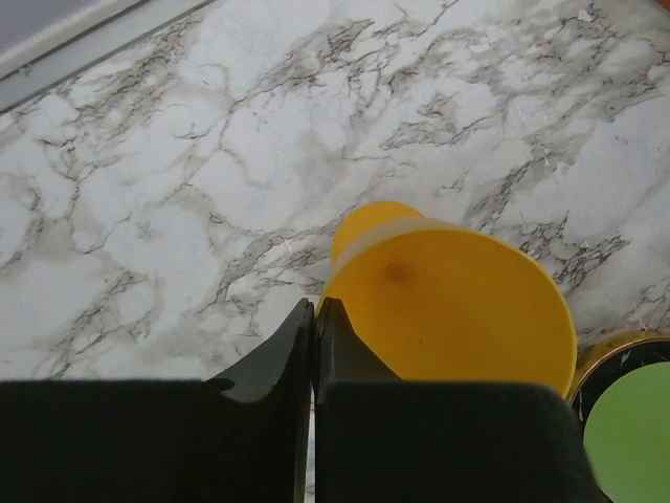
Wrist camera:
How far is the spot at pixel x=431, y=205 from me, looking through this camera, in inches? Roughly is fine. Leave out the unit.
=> 13
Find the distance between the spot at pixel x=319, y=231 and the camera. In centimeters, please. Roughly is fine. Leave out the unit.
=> 34
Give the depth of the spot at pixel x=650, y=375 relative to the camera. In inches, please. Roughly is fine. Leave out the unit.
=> 8
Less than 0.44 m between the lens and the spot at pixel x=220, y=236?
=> Yes.
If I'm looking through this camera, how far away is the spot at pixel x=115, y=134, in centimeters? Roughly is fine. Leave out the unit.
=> 34
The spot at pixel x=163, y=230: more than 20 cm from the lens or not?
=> Yes.
